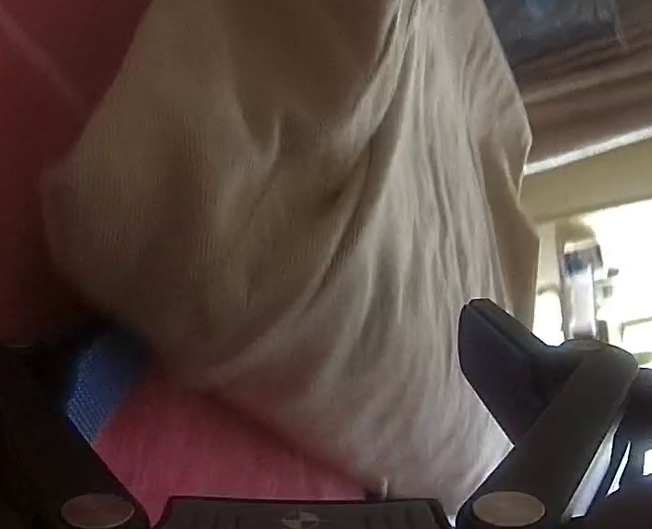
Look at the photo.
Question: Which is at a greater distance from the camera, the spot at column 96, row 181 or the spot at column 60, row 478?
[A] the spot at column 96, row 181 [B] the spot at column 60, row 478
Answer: [A]

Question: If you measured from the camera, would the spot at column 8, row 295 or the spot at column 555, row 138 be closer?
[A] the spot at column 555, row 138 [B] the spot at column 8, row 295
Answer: [B]

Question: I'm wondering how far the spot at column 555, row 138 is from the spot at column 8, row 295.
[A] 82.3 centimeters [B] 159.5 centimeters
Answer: [B]

